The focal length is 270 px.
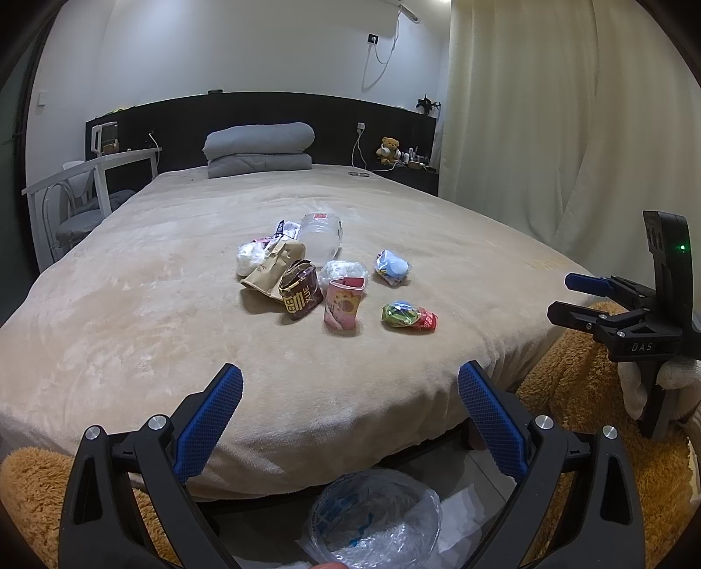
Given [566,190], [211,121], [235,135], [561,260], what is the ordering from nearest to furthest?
[561,260], [566,190], [235,135], [211,121]

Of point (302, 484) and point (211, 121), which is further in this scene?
point (211, 121)

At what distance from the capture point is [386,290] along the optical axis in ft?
1.28

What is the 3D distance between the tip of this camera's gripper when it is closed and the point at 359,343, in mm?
175

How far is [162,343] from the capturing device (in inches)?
9.71

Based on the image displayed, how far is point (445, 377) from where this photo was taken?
0.953ft

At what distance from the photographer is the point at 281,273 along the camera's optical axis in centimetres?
33.9

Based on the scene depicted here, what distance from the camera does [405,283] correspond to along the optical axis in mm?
411

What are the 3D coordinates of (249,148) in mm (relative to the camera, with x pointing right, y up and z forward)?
(-594, 840, 1332)

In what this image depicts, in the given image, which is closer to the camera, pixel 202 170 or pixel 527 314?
pixel 527 314

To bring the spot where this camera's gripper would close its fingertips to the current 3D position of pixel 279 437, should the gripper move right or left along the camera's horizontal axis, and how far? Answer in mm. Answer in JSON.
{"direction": "left", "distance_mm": 65}

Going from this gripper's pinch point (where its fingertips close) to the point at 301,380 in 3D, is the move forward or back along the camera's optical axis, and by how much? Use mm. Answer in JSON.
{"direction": "forward", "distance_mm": 121}

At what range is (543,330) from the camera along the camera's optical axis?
1.270 ft

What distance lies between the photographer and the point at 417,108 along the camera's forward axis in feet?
6.87

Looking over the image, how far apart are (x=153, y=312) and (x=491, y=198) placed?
1.89 m

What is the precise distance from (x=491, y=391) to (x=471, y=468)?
2.332 ft

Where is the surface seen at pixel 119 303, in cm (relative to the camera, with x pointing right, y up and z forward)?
(-33.0, -1.5, 27.8)

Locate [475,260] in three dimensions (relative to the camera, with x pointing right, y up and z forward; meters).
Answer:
(0.272, 0.071, 0.553)

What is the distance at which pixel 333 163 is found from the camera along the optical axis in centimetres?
201.0

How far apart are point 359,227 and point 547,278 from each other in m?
0.47

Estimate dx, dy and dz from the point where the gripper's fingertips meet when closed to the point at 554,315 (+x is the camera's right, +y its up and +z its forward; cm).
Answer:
(15.9, 1.6, 3.9)

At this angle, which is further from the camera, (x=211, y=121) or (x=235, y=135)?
(x=211, y=121)

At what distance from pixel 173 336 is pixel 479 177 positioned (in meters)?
2.01

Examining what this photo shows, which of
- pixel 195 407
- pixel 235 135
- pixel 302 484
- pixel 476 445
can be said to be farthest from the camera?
pixel 235 135

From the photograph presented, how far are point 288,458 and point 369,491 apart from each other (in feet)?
1.28

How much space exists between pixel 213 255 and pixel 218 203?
371mm

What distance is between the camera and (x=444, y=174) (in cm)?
203.0
